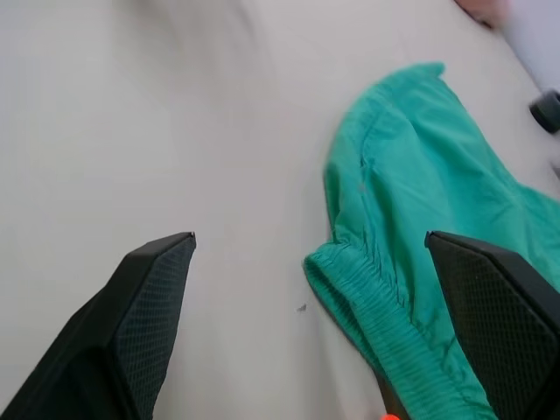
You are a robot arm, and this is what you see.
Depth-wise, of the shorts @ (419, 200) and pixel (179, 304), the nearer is pixel (179, 304).
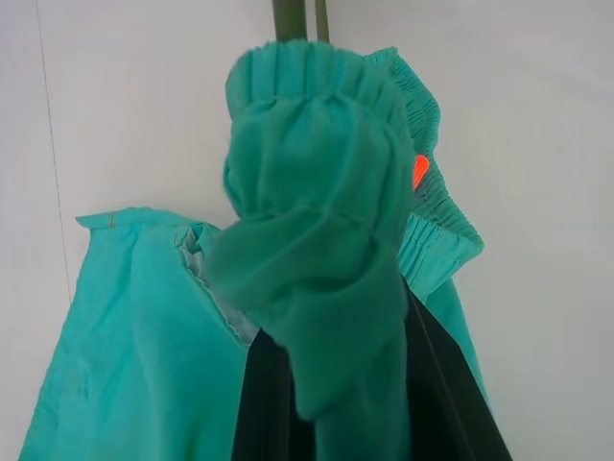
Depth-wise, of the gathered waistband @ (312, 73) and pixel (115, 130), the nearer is the gathered waistband @ (312, 73).
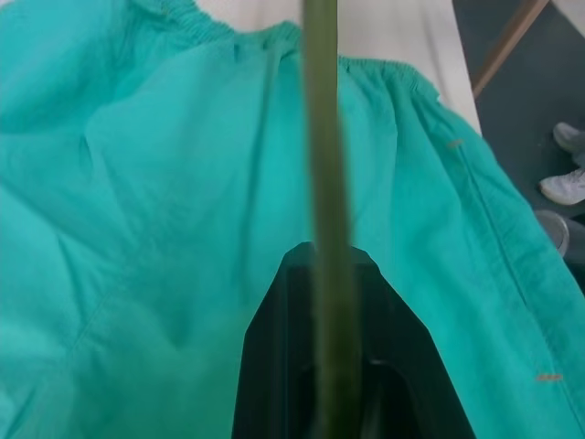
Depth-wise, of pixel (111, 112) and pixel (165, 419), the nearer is pixel (165, 419).
